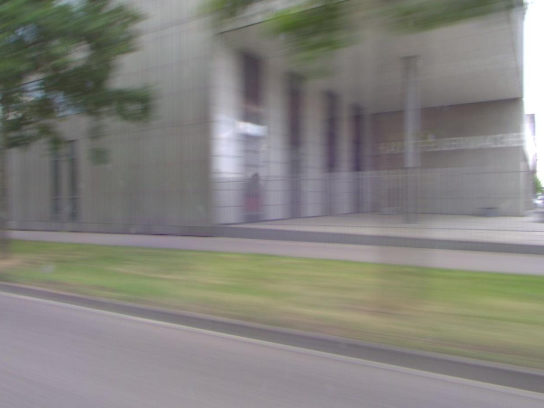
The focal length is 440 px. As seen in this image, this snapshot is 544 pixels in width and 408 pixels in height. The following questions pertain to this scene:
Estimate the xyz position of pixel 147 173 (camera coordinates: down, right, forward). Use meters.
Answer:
(-1.21, -5.10, 17.73)

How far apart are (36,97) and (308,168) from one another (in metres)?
13.2

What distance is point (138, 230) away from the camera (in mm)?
18039

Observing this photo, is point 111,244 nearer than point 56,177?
Yes

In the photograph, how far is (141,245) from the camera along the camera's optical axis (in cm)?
1381

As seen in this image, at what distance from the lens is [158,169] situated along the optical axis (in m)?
17.4

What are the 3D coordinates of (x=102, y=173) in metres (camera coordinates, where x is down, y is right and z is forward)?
(-1.32, -7.53, 19.23)

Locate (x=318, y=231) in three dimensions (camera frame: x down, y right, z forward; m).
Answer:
(0.85, 1.45, 13.81)

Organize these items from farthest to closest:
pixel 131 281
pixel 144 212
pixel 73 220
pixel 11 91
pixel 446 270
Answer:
pixel 73 220, pixel 144 212, pixel 11 91, pixel 446 270, pixel 131 281

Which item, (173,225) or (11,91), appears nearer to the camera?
(11,91)

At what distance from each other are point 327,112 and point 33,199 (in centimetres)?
1614

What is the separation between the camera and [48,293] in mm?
7209

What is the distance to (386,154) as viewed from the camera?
101 ft

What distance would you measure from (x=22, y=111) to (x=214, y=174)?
6.33m

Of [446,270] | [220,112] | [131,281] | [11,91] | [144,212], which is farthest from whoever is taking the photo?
[144,212]

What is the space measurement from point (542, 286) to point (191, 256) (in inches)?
299

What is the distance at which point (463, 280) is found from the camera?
7844mm

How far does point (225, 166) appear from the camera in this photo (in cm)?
1647

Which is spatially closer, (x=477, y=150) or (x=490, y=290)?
(x=490, y=290)

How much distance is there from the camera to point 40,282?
7961 mm

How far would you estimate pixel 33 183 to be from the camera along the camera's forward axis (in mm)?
21962

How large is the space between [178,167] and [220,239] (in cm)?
370

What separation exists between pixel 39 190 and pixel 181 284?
17.2 meters
